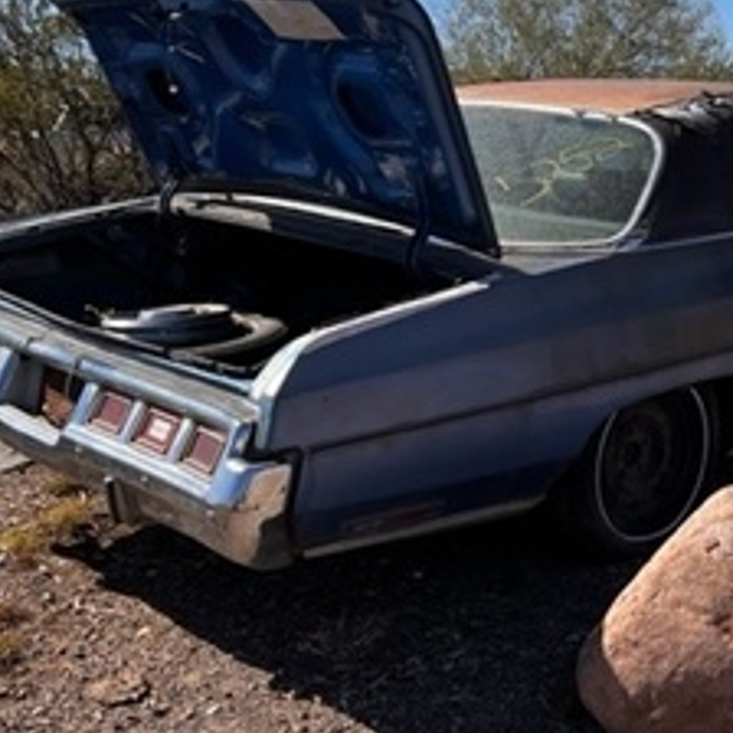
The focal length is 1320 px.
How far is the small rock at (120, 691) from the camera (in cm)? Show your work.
Edges: (85, 697), (147, 682)
Actual size ≈ 17.1 cm
Size in pixels = √((147 - 85)² + (697 - 682)²) = 64 px
Distance from the camera = focal length · actual size / size in pixels = 1320 · 17.1 / 64 = 352.7 cm
